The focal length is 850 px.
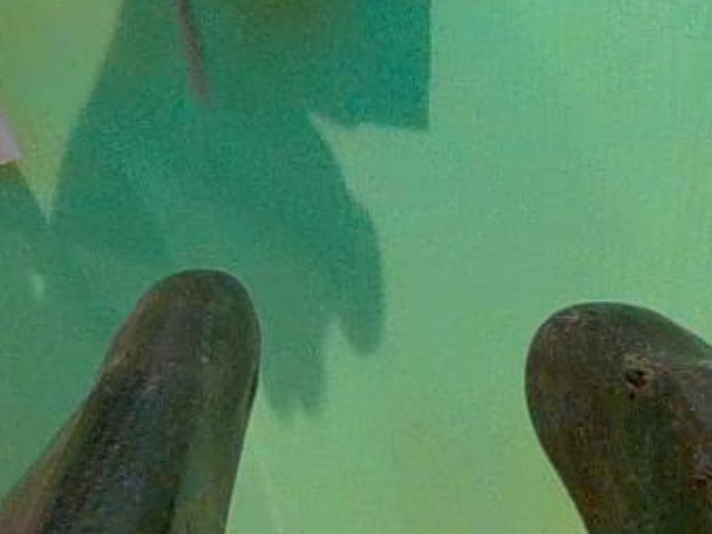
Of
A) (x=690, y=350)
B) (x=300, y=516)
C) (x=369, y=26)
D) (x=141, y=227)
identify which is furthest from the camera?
(x=300, y=516)

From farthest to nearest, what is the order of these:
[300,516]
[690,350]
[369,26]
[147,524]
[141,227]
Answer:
[300,516] → [141,227] → [369,26] → [690,350] → [147,524]

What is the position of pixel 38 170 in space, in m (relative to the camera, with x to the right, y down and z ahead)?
(-0.086, -0.026, 0.224)

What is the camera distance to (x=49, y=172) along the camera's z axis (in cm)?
22.4

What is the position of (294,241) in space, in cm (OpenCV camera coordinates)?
(-1.8, -0.7, 23.2)

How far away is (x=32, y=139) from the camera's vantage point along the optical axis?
21.8 centimetres

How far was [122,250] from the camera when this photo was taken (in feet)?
0.777

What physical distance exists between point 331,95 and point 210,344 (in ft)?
0.441

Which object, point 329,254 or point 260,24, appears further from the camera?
point 329,254

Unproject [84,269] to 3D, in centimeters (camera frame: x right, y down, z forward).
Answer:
(-7.9, 0.1, 24.1)

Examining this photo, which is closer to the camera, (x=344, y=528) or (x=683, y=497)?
(x=683, y=497)

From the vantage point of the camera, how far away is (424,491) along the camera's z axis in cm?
28.1

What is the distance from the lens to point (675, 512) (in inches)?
2.75

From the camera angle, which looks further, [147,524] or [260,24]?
[260,24]

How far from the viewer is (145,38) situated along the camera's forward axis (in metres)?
0.202

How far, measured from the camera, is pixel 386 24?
19.7 cm

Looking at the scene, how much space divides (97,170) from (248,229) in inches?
1.69

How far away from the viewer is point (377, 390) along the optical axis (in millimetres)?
259

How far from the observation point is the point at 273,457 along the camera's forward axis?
0.278 meters

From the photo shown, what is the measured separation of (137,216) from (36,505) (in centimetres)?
17.5

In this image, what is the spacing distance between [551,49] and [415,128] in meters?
0.037

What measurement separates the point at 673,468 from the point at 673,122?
0.507ft
